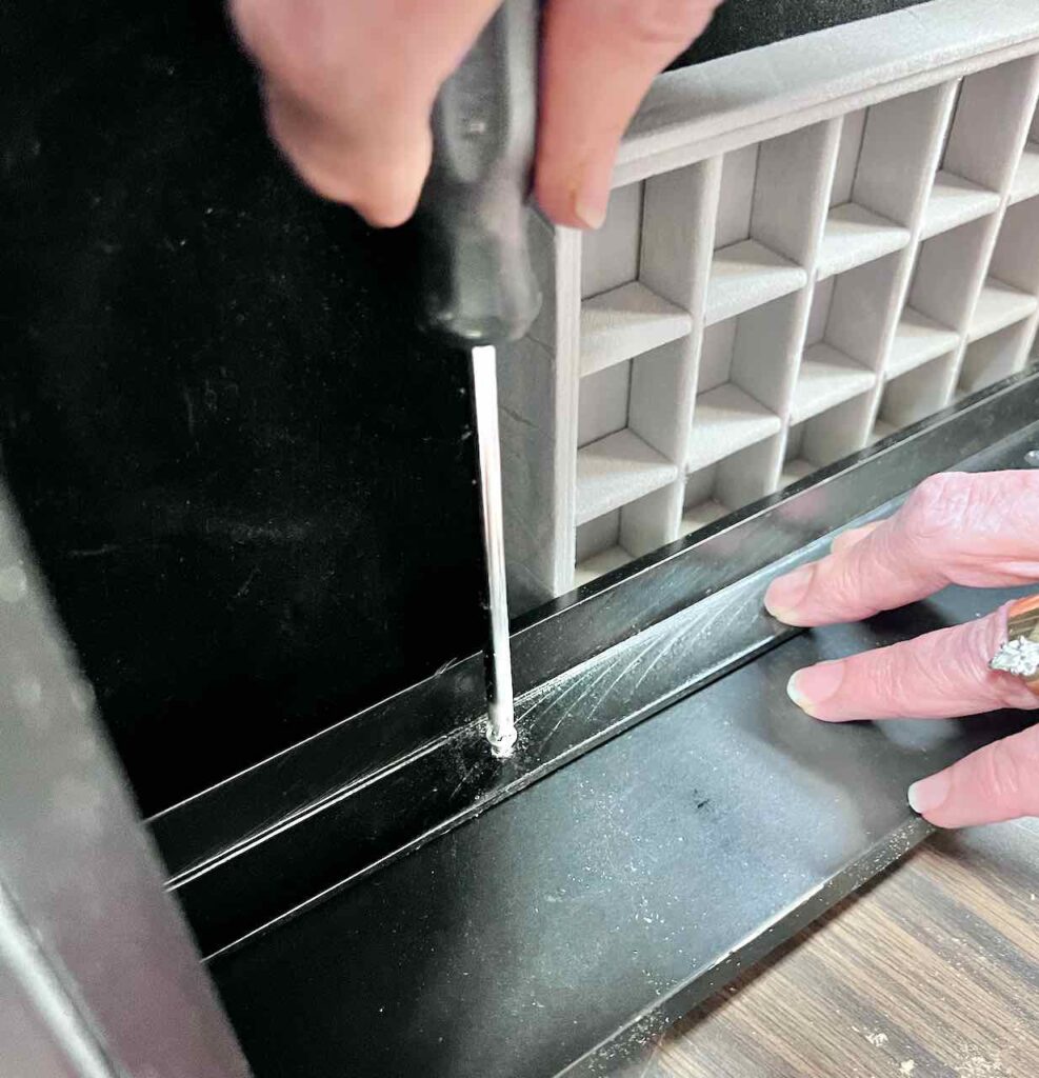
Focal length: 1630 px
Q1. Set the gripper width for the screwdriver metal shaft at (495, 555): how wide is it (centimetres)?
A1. I'd put it at 0.4 cm.

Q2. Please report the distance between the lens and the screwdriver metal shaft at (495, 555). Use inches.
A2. It's 13.5 in away.

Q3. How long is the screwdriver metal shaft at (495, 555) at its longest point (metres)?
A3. 0.086 m or so.

